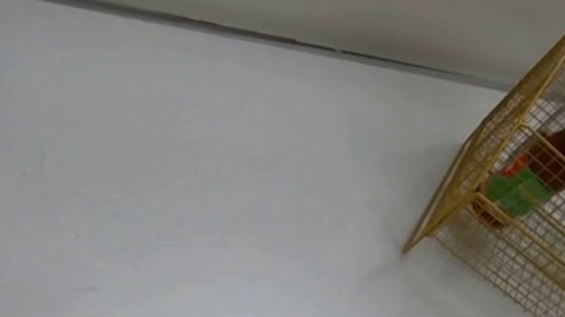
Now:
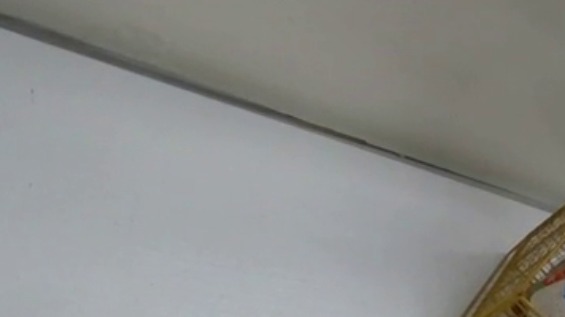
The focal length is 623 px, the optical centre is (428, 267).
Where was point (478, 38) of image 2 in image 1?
out of view
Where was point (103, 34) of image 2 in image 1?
out of view
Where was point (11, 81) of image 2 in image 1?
out of view
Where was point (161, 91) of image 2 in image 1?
[48, 12]
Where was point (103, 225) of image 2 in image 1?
[10, 178]
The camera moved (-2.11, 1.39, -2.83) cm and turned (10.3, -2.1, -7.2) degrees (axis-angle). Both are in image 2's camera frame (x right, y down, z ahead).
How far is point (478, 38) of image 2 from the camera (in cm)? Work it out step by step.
Match in image 1: out of view, so can't triangulate
Depth: about 66.7 cm
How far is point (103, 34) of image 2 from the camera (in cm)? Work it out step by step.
Match in image 1: out of view, so can't triangulate
Depth: about 56.8 cm
